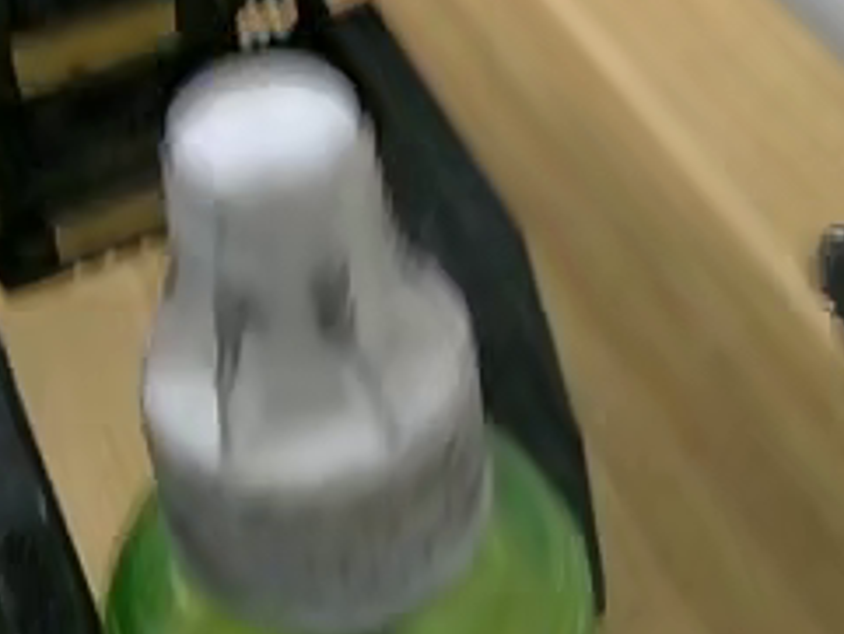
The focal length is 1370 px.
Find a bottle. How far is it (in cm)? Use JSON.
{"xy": [351, 614], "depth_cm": 10.0}
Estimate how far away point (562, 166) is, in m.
0.35
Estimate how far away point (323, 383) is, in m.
0.09
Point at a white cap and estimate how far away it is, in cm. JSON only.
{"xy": [313, 369], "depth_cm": 9.0}
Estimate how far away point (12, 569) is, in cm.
12.4
